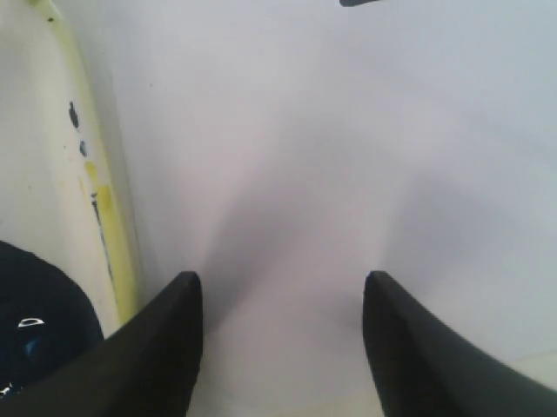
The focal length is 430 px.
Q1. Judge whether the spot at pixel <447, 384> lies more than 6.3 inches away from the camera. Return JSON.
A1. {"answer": false}

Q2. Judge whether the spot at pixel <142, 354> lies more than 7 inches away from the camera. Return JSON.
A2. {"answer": false}

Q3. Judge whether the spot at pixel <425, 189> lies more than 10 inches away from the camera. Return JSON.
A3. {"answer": false}

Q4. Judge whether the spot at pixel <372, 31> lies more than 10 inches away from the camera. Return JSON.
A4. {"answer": false}

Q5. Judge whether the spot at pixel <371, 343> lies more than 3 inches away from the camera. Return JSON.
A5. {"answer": true}

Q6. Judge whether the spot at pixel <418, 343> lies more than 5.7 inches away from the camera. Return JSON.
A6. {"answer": false}

